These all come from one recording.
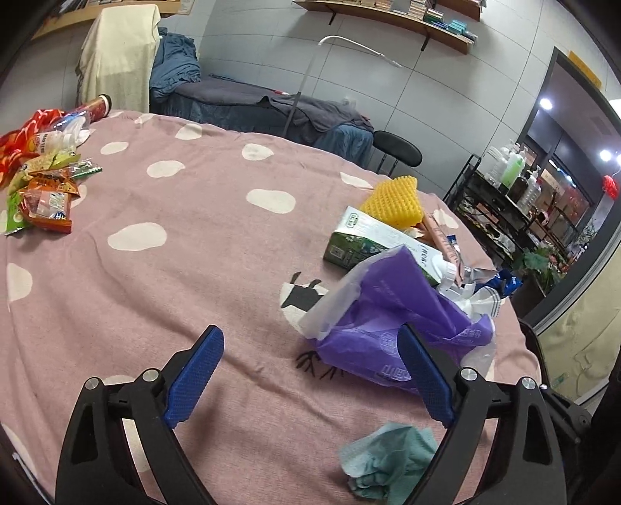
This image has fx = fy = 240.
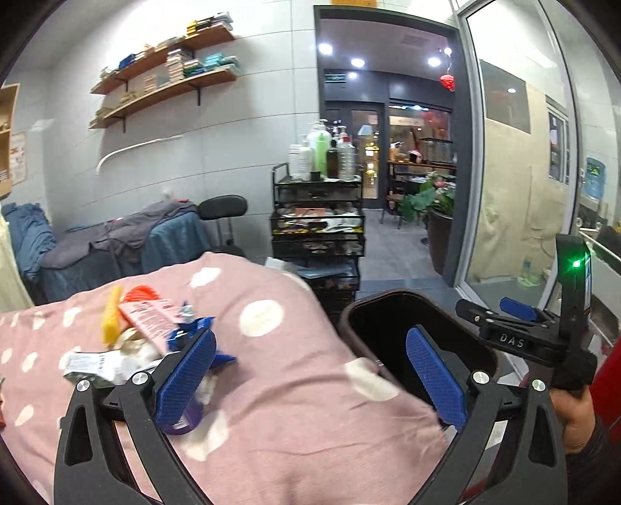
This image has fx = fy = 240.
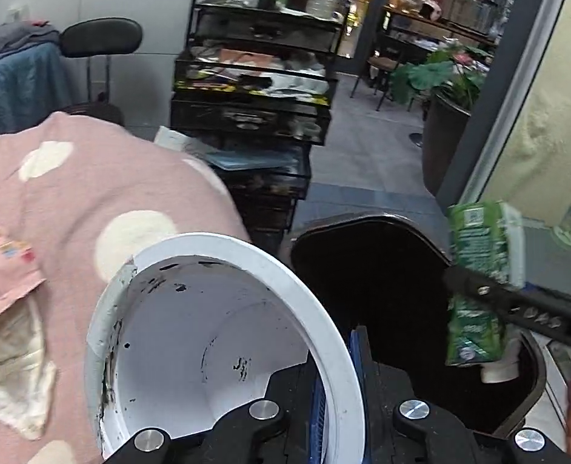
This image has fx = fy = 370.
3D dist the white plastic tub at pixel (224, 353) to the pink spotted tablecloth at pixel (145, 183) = 232 mm
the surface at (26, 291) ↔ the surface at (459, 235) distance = 315 mm
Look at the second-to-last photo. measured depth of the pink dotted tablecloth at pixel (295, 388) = 215 mm
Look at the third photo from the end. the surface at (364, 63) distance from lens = 1108 mm
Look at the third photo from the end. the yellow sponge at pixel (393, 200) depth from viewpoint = 286 mm
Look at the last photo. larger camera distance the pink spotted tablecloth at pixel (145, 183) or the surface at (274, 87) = the surface at (274, 87)
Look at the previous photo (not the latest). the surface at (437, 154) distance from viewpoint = 3770 mm
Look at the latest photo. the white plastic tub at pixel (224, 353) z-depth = 130 mm
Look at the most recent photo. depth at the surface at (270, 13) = 716 mm
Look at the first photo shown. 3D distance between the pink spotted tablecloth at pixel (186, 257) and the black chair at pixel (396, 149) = 1318 mm
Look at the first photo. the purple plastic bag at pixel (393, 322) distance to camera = 149 mm
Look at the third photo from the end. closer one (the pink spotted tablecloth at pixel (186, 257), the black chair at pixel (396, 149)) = the pink spotted tablecloth
